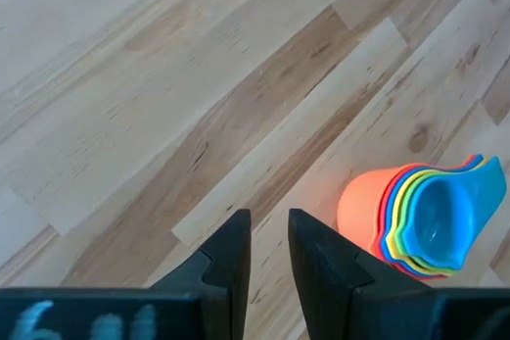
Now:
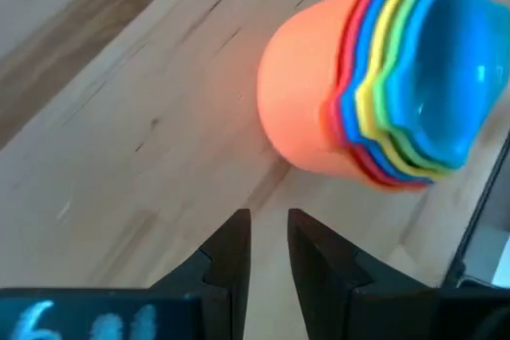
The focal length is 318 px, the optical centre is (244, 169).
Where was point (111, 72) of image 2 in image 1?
[337, 148]
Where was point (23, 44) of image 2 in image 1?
[312, 137]
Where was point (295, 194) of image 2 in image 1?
hidden
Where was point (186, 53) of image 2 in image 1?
[365, 140]
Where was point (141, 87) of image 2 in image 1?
[348, 155]
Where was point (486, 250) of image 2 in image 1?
out of view
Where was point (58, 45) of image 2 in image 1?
[322, 137]
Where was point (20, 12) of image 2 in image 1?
[312, 126]
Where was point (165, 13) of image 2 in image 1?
[358, 123]
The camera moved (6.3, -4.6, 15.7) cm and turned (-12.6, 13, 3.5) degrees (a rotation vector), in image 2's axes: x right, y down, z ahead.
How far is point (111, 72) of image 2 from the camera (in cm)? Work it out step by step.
In image 1: (337, 148)
Lens distortion: small
With the camera's turn undone = (337, 148) rotated by (12.6, -13, -3.5) degrees = (261, 74)
Disparity in x = 261 − 111 = 150 px
Pixels from centre = 261 − 244 = 17 px
Depth = (focal length × move right − pixels from centre × move ahead) ÷ disparity = (318 × 6.3 − 17 × 15.7) ÷ 150 = (2003.4 − 266.9) ÷ 150 = 1736.5 ÷ 150 = 11.6 cm
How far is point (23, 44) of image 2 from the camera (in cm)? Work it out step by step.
In image 1: (312, 137)
Lens distortion: small
With the camera's turn undone = (312, 137) rotated by (12.6, -13, -3.5) degrees = (236, 63)
Disparity in x = 236 − 23 = 213 px
Pixels from centre = 236 − 244 = -8 px
Depth = (focal length × move right − pixels from centre × move ahead) ÷ disparity = (318 × 6.3 − (-8) × 15.7) ÷ 213 = (2003.4 − (-125.6)) ÷ 213 = 2129 ÷ 213 = 10.0 cm
